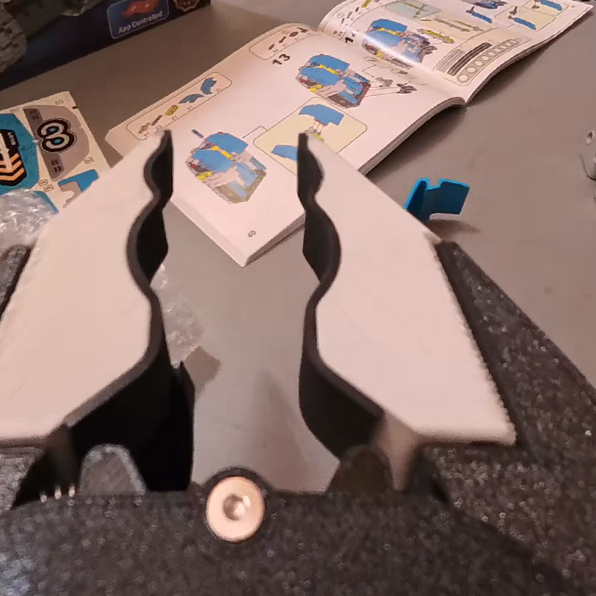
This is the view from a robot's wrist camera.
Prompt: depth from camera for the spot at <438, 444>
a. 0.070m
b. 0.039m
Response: a. 0.070m

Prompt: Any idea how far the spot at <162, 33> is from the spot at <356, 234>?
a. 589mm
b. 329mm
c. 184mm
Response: b. 329mm

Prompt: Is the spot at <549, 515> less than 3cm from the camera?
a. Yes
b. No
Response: b. No

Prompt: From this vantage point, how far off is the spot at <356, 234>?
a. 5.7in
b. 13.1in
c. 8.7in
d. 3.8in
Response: d. 3.8in

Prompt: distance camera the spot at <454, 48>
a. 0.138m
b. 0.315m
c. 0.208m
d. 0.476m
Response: b. 0.315m

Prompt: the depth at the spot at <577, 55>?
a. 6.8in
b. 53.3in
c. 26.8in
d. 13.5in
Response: d. 13.5in

